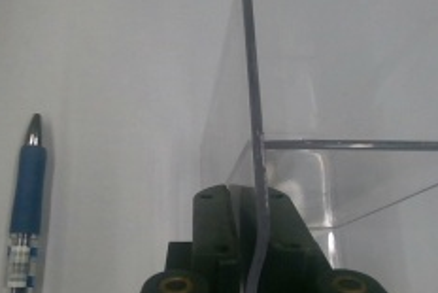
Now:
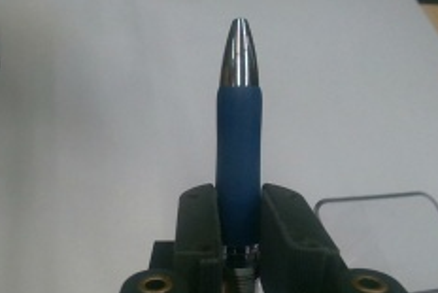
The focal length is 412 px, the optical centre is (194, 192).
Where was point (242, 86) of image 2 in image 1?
moved
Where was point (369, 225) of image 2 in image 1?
[366, 82]
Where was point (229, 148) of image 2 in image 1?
moved
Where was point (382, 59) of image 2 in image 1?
out of view
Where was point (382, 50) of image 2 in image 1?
out of view
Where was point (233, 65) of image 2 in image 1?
moved
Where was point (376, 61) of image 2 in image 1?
out of view
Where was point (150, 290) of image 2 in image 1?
on the gripper
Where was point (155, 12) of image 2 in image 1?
out of view
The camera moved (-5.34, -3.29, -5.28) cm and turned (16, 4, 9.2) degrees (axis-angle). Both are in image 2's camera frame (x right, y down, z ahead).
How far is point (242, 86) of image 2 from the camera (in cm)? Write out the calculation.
Match in image 1: it moved, so can't triangulate
Depth by eye ≈ 8.5 cm
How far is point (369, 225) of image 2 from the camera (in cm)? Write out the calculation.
Match in image 1: (366, 82)
Lens distortion: small
With the camera's turn undone = (366, 82) rotated by (-16, -4, -9.2) degrees = (317, 178)
Disparity in x = 317 − 369 = -52 px
Pixels from centre = 317 − 194 = 123 px
Depth = (focal length × move right − pixels from centre × move ahead) / disparity = (412 × (-5.34) − 123 × (-5.28)) / (-52) = (-2200.08 − (-649.44)) / (-52) = -1550.64 / (-52) = 29.8 cm
